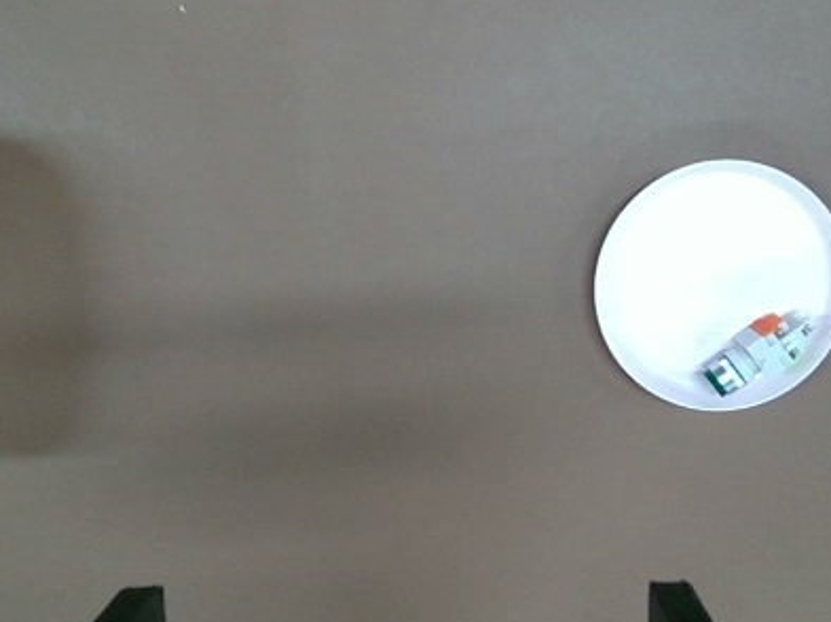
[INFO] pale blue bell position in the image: no pale blue bell in this image
